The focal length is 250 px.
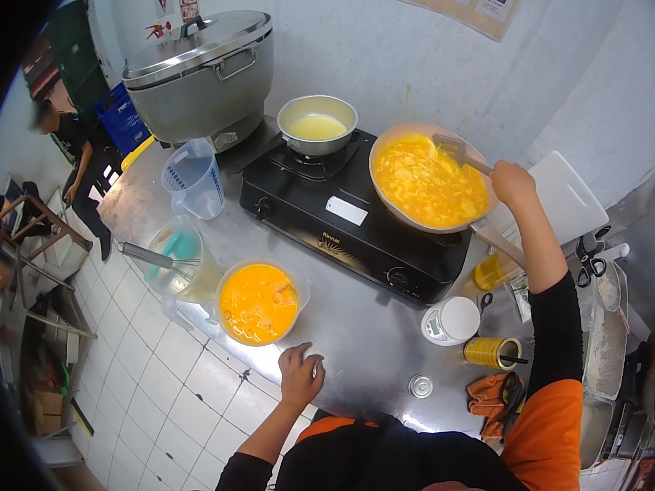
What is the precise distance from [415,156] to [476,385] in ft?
1.911

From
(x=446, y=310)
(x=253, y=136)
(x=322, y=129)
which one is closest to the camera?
(x=446, y=310)

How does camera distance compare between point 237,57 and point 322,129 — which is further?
point 322,129

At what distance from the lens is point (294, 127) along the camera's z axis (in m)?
0.599

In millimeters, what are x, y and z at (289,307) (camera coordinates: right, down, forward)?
(-66, 104, 413)

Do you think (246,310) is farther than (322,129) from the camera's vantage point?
No

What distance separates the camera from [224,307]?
40.5cm

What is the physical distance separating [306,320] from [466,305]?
0.382m

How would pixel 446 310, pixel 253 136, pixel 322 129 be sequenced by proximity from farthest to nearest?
pixel 253 136, pixel 322 129, pixel 446 310

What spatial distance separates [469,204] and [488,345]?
1.031ft

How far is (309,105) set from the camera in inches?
23.29

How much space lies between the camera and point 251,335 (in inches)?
15.31

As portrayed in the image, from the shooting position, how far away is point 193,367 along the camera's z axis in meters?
1.233

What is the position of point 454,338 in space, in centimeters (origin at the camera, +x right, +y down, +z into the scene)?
(29.5, 22.3, 51.1)

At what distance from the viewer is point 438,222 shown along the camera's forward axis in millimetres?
454

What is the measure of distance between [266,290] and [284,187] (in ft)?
1.068

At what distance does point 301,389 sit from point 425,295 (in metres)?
0.339

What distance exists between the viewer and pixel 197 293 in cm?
51.4

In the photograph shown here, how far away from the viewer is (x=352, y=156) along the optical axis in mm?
629

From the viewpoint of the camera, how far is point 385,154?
53.1cm

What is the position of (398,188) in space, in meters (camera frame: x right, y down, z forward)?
(0.143, -0.118, 0.491)

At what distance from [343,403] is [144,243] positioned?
67.7 centimetres
